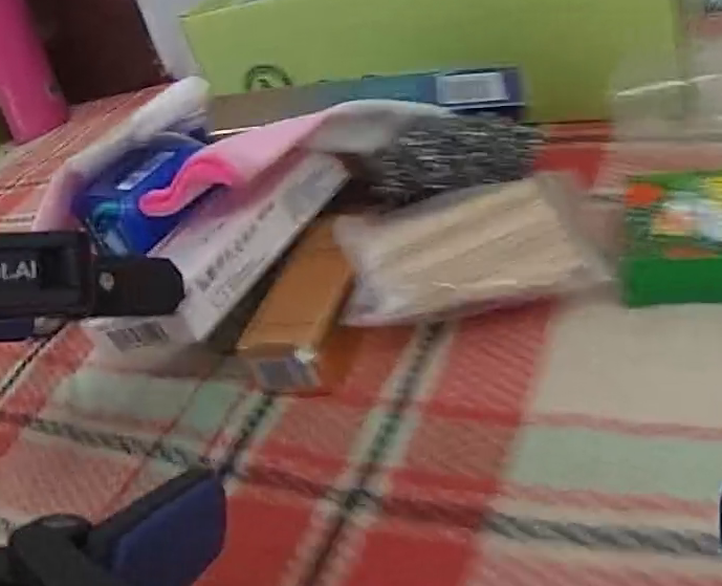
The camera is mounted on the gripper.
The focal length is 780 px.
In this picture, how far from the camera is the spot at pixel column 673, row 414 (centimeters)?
21.1

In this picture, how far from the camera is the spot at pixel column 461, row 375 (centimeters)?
25.3

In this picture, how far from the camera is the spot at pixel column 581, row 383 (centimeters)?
23.3

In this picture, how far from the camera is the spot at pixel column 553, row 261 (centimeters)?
25.7

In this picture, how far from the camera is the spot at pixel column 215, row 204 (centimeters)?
29.3

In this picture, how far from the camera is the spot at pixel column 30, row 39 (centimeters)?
66.6

